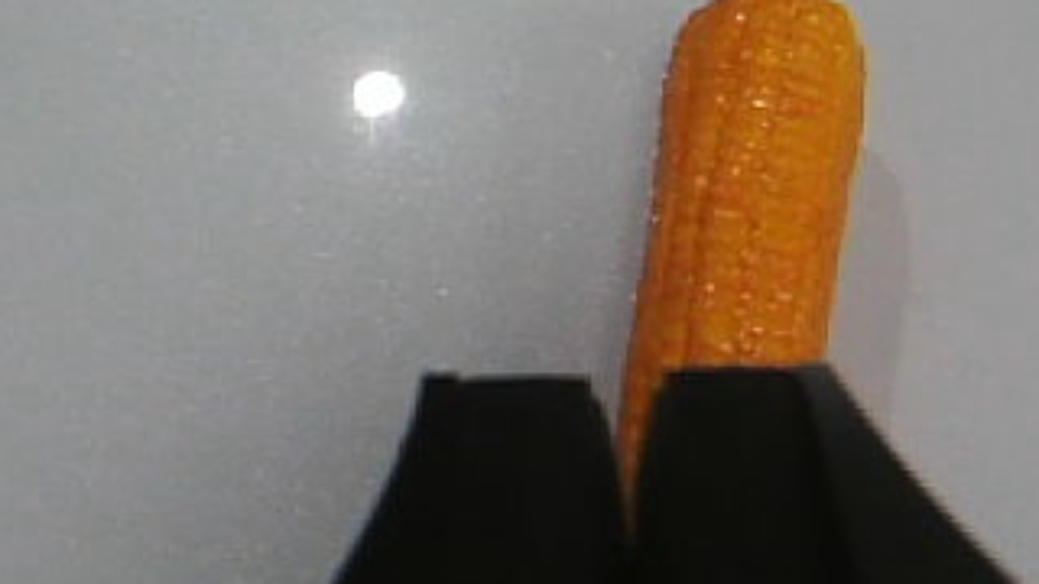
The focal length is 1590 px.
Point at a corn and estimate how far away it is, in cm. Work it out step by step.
Position in the image: (761, 180)
Opposite edges: (649, 232), (839, 258)
Size in the image = sqrt((839 - 649)^2 + (258 - 232)^2) = 192 px
Real size: about 3.9 cm
Depth = focal length * real size / size in the image = 1590 * 3.9 / 192 = 32.3 cm
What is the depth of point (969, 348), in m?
0.347
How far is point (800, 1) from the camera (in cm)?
34.8
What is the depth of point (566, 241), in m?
0.366
